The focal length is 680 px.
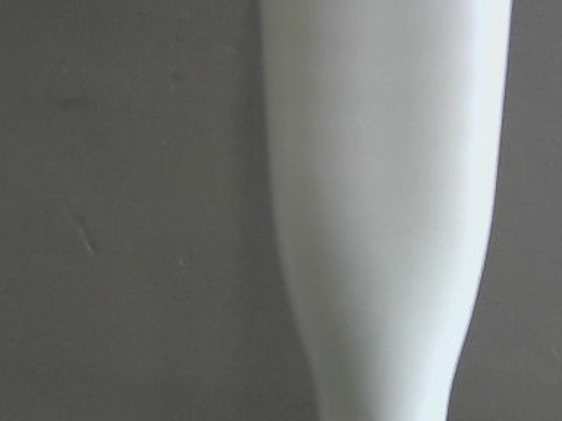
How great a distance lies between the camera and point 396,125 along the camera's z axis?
4.21 inches

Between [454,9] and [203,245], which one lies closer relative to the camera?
[454,9]

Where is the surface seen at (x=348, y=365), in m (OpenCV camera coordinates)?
(0.012, 0.026, 0.117)

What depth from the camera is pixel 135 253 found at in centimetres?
33.3

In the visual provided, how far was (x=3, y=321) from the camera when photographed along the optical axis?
1.162 ft

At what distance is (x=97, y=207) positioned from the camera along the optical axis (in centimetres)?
32.5

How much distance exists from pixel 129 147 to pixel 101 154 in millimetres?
14

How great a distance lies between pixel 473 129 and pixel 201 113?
204 millimetres

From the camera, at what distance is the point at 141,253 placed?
1.092 feet

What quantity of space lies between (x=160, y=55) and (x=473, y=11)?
20.6 centimetres

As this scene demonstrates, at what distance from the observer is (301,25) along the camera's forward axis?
0.111 m

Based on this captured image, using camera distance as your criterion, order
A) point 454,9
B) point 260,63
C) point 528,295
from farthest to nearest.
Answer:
1. point 528,295
2. point 260,63
3. point 454,9

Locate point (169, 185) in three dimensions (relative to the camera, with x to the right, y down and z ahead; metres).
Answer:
(-0.052, -0.012, 0.317)

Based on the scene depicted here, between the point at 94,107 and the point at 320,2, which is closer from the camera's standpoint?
the point at 320,2

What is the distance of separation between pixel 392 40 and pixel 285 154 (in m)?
0.028

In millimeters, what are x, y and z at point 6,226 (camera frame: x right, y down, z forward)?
(-131, 7, 332)

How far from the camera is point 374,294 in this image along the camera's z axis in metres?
0.113

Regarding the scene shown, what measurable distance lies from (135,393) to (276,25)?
0.953 feet

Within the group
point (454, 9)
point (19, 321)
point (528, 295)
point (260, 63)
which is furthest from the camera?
point (19, 321)

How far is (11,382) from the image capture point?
0.369 metres

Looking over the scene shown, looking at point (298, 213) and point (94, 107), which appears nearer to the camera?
point (298, 213)

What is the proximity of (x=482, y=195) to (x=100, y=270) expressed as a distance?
0.256m

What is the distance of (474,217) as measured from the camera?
11.5cm
